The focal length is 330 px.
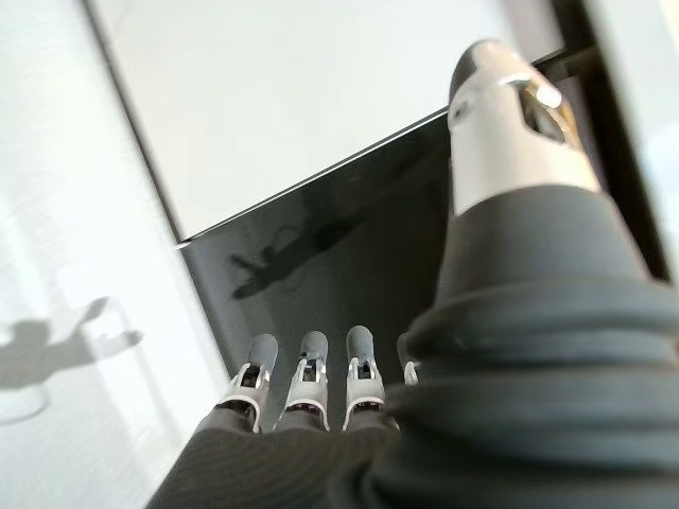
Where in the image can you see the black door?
(350, 245)

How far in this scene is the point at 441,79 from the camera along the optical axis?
287 mm

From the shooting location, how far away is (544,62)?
24.2 cm
